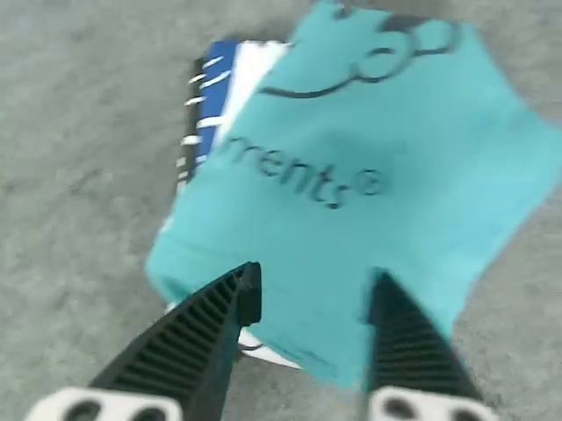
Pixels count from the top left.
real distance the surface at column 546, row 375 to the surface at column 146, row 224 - 31cm
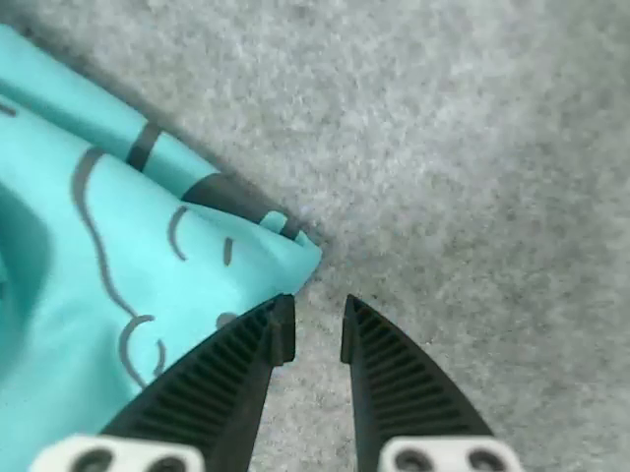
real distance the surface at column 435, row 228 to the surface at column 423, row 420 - 7cm
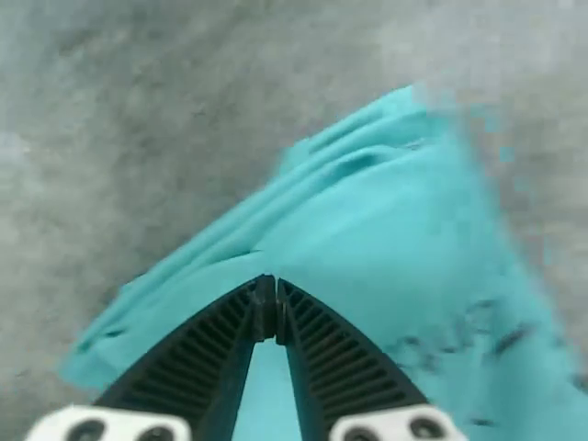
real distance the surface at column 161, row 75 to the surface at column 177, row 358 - 10cm
